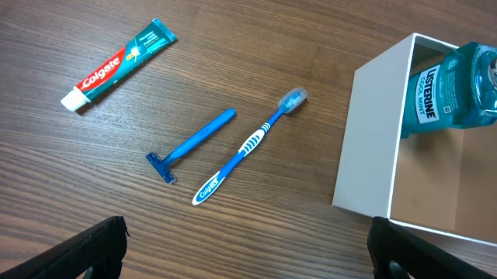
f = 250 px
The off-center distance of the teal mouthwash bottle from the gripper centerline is 170 mm to the right.
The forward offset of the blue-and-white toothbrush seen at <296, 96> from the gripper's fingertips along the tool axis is 226 mm.
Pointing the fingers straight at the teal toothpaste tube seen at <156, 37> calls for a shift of 109 mm to the left and 51 mm up.
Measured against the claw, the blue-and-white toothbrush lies right.
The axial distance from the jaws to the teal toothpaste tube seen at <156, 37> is 248 mm.
